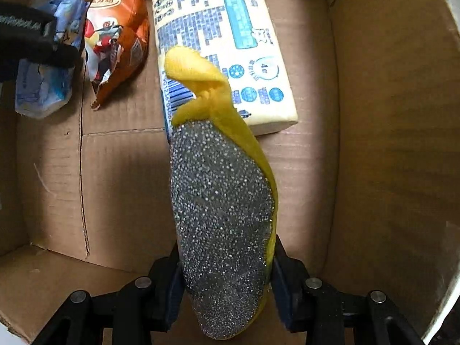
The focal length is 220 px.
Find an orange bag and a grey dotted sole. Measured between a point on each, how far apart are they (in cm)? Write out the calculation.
Orange bag: pixel (117, 35), depth ≈ 9.6 cm
Grey dotted sole: pixel (222, 212), depth ≈ 7.5 cm
Difference in the image plane ≈ 11.4 cm
Depth difference = 9.6 − 7.5 = 2.1 cm
Total distance = √(difference in the image plane² + depth difference²) = √(11.4² + 2.1²) = 11.6 cm
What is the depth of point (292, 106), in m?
0.095
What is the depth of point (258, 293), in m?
0.093
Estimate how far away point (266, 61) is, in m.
0.091
